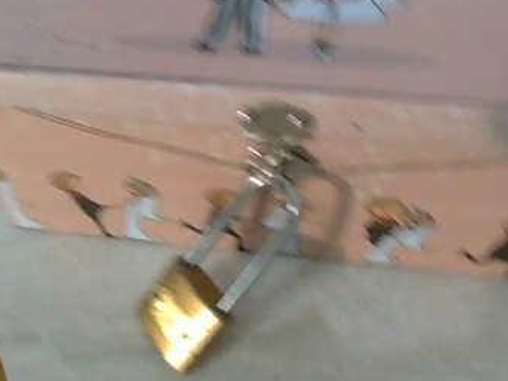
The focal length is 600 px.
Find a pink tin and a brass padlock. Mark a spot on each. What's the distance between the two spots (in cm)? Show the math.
Pink tin: at (456, 31), depth ≈ 20.1 cm
Brass padlock: at (184, 311), depth ≈ 19.8 cm
Difference in the image plane ≈ 13.0 cm
Depth difference = 20.1 - 19.8 = 0.3 cm
Total distance = √(difference in the image plane² + depth difference²) = √(13.0² + 0.3²) = 13.0 cm
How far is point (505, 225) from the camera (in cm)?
20.8
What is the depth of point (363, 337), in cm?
21.3
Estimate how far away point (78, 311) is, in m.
0.220
